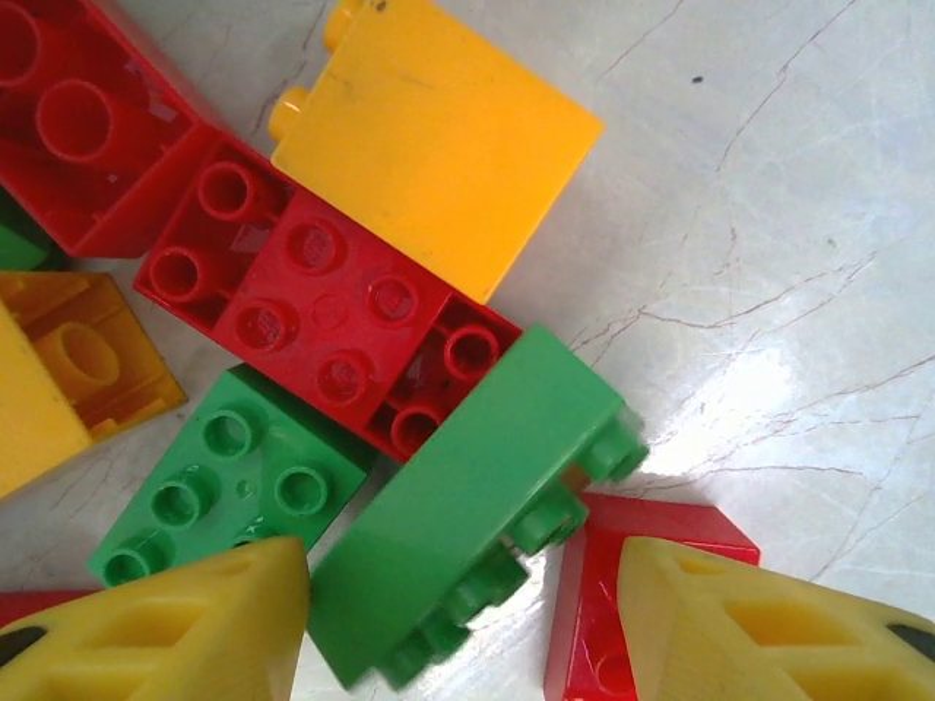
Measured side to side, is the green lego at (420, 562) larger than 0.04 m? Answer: No.
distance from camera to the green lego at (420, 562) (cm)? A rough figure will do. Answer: 9
